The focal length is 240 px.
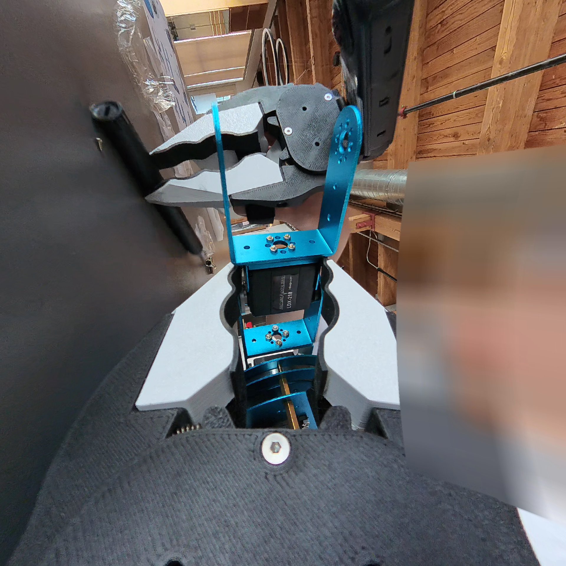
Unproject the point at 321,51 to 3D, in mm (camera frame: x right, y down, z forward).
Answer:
(693, -4146, 4246)

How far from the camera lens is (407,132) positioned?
110.67 inches

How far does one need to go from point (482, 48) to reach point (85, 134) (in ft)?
10.475

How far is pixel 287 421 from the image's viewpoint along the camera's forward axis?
7.28 inches

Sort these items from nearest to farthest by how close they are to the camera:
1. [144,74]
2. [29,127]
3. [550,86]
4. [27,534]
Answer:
[27,534]
[29,127]
[144,74]
[550,86]

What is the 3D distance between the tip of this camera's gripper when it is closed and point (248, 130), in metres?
0.103

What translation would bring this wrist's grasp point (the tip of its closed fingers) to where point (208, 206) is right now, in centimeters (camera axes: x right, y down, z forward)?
(-5.5, -4.3, 2.6)

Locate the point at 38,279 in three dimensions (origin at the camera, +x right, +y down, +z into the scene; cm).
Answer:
(-7.6, -0.1, 7.4)

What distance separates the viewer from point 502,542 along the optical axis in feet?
0.135

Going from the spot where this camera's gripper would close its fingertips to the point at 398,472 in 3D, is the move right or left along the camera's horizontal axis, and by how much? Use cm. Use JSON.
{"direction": "right", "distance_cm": 2.3}

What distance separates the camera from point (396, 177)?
244.4cm

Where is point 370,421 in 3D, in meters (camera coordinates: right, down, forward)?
(0.023, 0.037, 0.063)

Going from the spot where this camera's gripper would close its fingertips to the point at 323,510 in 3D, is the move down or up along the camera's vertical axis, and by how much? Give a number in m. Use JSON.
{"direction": "down", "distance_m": 0.055}

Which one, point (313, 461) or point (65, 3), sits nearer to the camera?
point (313, 461)

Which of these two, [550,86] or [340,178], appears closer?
[340,178]

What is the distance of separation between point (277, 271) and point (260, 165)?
8.9 centimetres

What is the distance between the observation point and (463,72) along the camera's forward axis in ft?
7.152

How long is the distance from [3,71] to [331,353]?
5.69 inches

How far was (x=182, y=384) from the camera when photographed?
2.64 inches

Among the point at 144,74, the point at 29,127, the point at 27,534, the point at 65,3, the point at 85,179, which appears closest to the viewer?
the point at 27,534

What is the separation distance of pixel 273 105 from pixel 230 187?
0.073 metres

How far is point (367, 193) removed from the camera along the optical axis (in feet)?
9.794

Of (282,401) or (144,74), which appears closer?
(282,401)

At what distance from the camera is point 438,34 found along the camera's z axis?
2.321 meters

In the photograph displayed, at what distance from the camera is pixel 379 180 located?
2.695m

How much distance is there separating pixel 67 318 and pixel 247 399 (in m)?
0.113

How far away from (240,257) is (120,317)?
6.2cm
